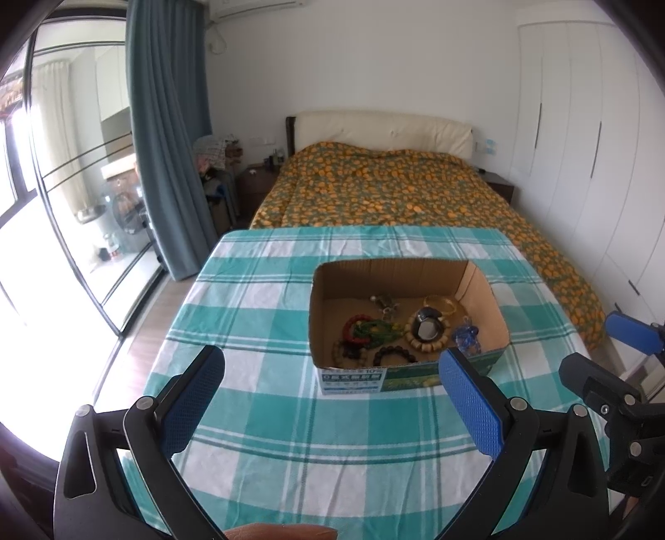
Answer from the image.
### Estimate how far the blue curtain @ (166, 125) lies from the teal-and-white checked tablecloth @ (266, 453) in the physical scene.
About 71.4 in

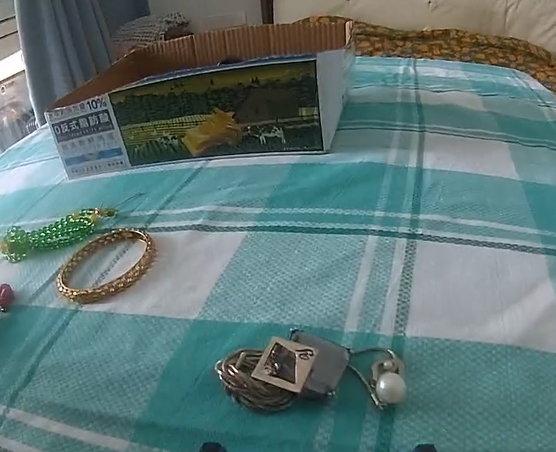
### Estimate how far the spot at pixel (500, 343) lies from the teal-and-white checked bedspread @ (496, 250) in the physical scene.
About 2.8 in

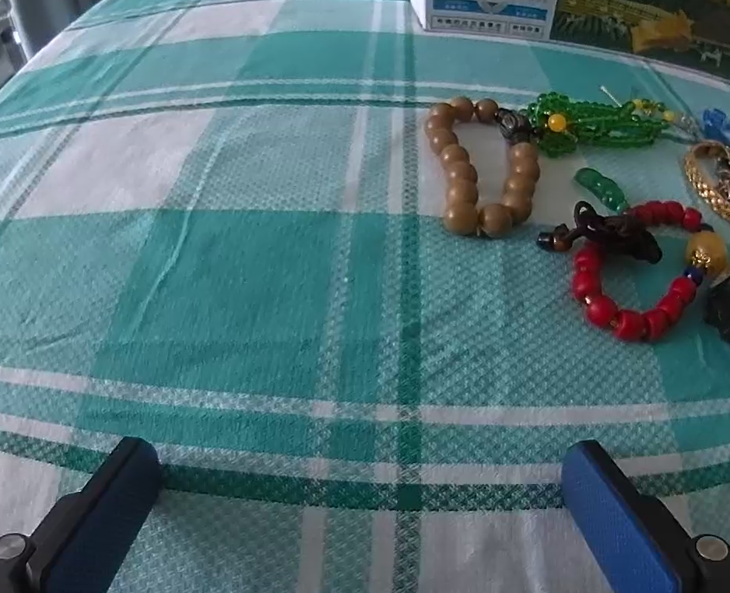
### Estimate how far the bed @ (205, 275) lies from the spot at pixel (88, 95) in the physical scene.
About 7.2 in

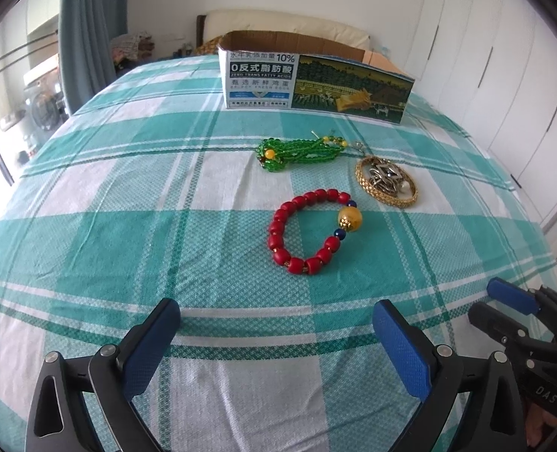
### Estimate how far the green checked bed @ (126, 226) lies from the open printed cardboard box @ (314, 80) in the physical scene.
About 10.5 in

